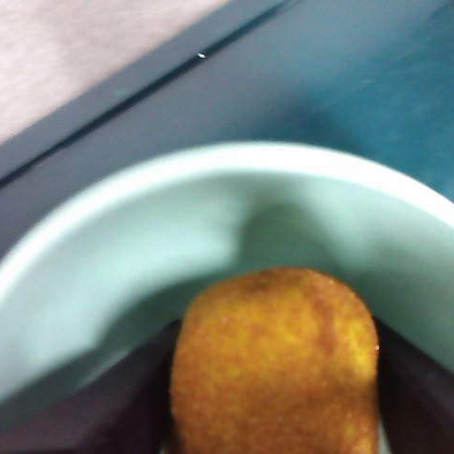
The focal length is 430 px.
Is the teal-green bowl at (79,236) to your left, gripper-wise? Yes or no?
Yes

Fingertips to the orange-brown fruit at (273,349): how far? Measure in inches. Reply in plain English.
From the end effector fingertips to the orange-brown fruit at (273,349) it is 1.4 in.

